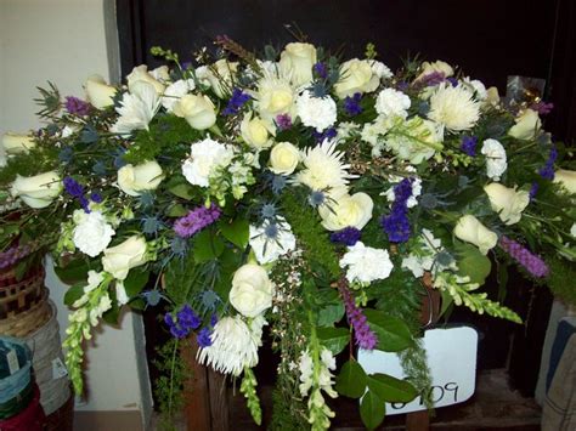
The physical width of the white hanging flower at column 233, row 345 comes out to 3.6 in.
The true length of the white carnation at column 366, row 264, not its pixel size, is 2.6 in.
The object referred to as the white rose at column 346, row 211 is roughly 2.6 in long.
